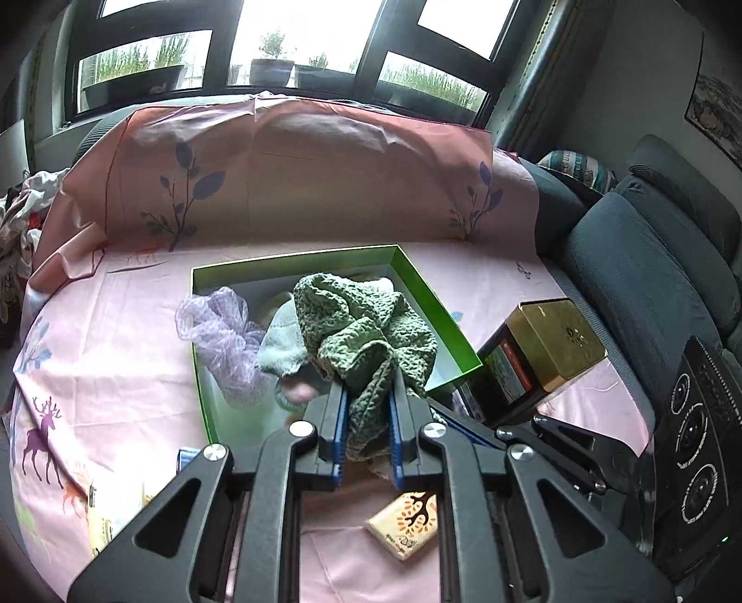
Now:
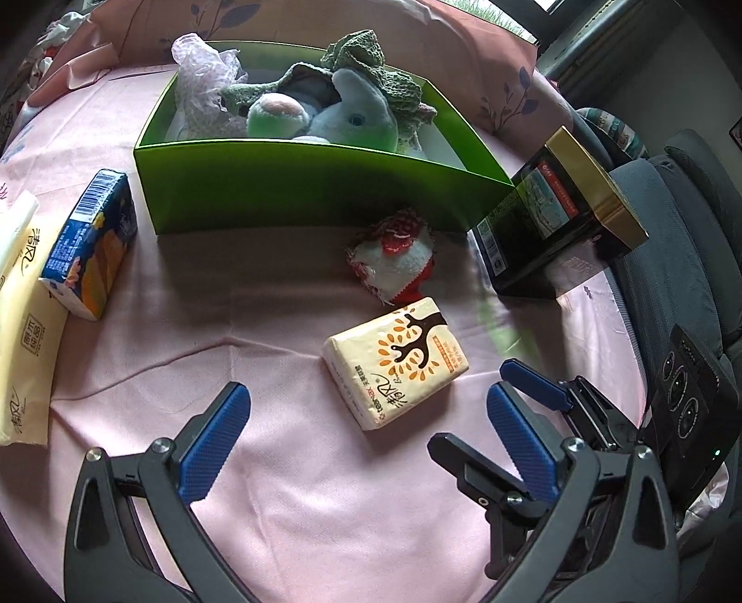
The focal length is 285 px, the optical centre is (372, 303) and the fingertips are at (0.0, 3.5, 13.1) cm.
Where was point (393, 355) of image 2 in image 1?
[406, 523]
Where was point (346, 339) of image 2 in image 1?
[377, 521]
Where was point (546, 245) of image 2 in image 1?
[510, 408]
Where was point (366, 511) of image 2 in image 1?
[406, 597]
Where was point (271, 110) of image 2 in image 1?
[294, 403]
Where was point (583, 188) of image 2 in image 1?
[534, 365]
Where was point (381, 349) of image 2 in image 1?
[399, 522]
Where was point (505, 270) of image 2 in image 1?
[484, 421]
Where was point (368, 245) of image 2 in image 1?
[380, 460]
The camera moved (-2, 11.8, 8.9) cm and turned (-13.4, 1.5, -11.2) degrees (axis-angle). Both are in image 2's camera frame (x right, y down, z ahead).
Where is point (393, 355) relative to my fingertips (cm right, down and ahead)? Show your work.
In image 1: (406, 523)
Lens distortion: too large to triangulate
Depth by eye ≈ 14.5 cm
Right of the camera = (x - centre x) * depth / focal length = (393 - 372) * 14.5 / 285 = 1.1 cm
Down from the camera = (y - centre y) * depth / focal length = (355 - 303) * 14.5 / 285 = 2.6 cm
Offset = (right, down, depth) - fingertips = (1.1, 2.6, 14.5) - (0.0, 3.5, 13.1) = (1.1, -0.9, 1.4) cm
If I closed now, would that point be between the fingertips? no
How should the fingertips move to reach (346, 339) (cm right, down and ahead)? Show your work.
In image 1: (377, 521)
Lens distortion: too large to triangulate
Depth by eye ≈ 14.1 cm
Right of the camera = (x - centre x) * depth / focal length = (346 - 372) * 14.1 / 285 = -1.3 cm
Down from the camera = (y - centre y) * depth / focal length = (339 - 303) * 14.1 / 285 = 1.8 cm
Offset = (right, down, depth) - fingertips = (-1.3, 1.8, 14.1) - (0.0, 3.5, 13.1) = (-1.3, -1.7, 1.0) cm
If I closed now, would that point be between the fingertips? maybe
